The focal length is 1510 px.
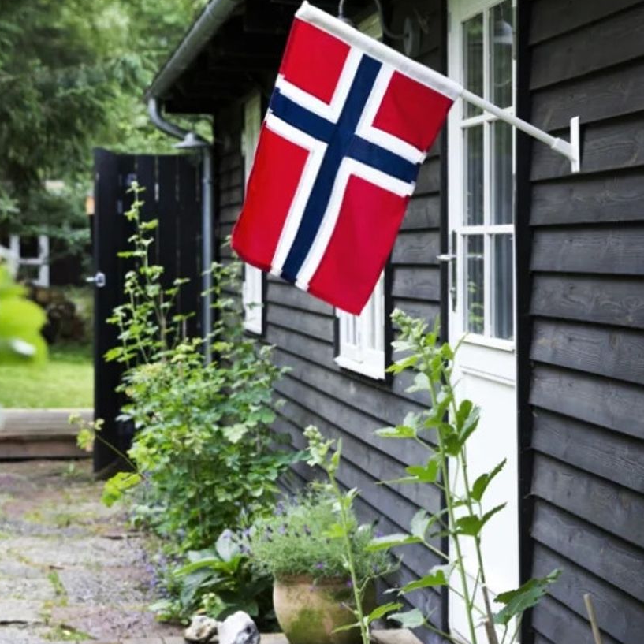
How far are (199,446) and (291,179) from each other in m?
3.42

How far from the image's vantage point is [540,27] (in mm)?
4264

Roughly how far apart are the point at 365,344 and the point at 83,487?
4517mm

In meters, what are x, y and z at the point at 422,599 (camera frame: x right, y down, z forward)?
(0.38, 1.04, 5.62)

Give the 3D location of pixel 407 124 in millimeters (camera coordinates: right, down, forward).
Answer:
(210, -486, 3721)

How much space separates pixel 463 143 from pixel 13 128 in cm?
1119

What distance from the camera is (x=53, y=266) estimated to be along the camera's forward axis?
104 ft

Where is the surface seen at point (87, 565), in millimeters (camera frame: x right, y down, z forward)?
(-1220, 1270, 7882)

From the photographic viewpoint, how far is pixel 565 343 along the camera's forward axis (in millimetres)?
4044

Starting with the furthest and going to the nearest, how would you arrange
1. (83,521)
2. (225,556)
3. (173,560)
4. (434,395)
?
(83,521) → (173,560) → (225,556) → (434,395)

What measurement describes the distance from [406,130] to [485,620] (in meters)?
1.27

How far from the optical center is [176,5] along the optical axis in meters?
26.1

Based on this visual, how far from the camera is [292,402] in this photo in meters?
8.61

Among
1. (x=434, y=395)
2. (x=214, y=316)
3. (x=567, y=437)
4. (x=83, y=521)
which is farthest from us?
(x=214, y=316)

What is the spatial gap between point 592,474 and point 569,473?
19 cm

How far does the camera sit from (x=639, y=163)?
11.6ft

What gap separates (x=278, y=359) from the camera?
30.0ft

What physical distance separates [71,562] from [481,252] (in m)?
3.81

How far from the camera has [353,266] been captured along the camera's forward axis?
3849mm

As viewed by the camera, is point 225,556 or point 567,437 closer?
point 567,437

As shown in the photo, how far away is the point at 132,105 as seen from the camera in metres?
24.5

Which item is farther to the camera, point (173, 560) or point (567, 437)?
point (173, 560)

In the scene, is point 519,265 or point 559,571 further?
point 519,265
